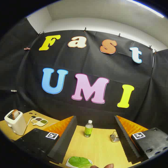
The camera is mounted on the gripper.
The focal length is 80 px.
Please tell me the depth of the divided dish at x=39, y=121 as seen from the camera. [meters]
0.601 meters
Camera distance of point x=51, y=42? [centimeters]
84.8 centimeters
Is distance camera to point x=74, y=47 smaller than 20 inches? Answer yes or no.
No
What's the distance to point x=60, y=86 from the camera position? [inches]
31.5 inches
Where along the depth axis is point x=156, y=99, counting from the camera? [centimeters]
57.9 centimeters
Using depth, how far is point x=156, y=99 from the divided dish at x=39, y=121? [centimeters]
133.9 centimeters
